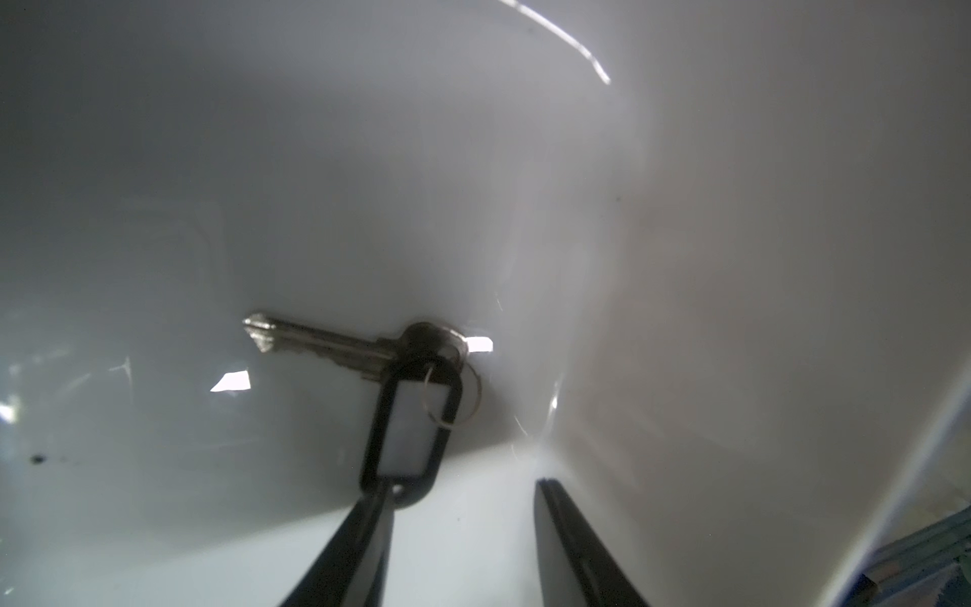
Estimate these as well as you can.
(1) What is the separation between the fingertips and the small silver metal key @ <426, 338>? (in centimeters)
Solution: 4.4
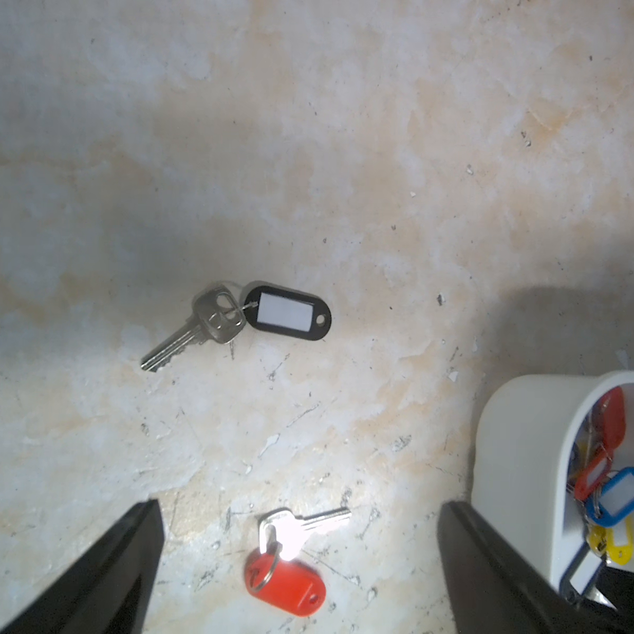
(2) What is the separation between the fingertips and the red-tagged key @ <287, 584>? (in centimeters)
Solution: 12.3
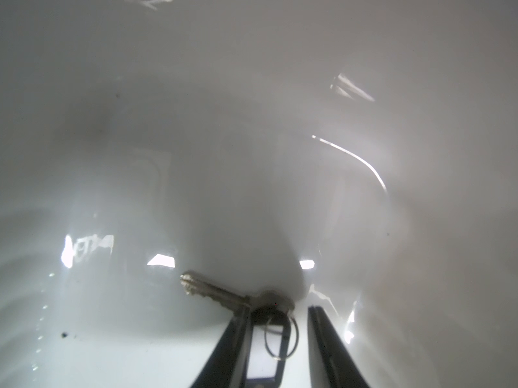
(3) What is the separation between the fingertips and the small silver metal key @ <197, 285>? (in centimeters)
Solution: 4.1
